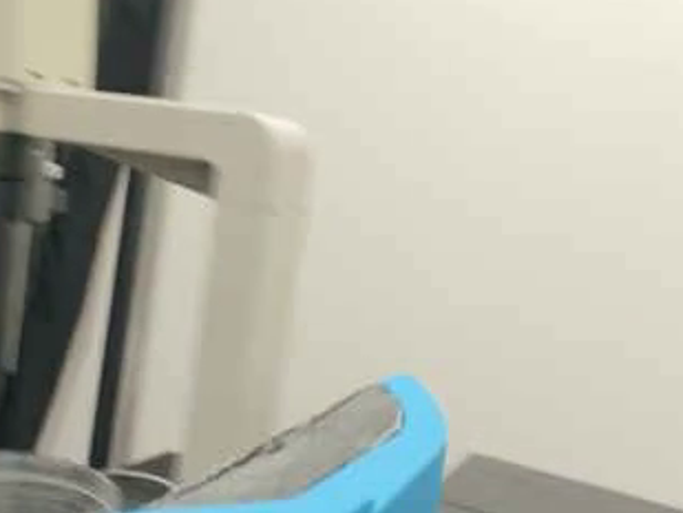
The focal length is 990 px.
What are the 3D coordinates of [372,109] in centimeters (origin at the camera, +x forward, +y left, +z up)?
(101.6, -3.1, 14.8)

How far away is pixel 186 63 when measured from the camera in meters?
1.09

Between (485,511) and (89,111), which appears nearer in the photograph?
(89,111)

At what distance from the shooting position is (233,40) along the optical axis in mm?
1072

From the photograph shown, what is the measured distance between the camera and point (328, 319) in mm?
1035

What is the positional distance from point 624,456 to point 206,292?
2.246ft

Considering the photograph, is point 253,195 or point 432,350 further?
point 432,350

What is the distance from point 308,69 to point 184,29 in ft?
0.52

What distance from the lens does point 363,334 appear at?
102.1 cm

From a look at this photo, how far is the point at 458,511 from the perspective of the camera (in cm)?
67.5

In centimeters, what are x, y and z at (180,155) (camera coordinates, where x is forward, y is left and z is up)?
(35.2, 5.7, 3.6)

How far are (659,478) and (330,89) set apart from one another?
49.1 cm

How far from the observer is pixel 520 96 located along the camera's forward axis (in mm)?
965

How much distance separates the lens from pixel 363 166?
1.02 m

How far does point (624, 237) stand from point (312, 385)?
343 mm

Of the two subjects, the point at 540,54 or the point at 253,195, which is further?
the point at 540,54

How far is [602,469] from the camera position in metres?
0.94

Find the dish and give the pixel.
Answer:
[3,511]
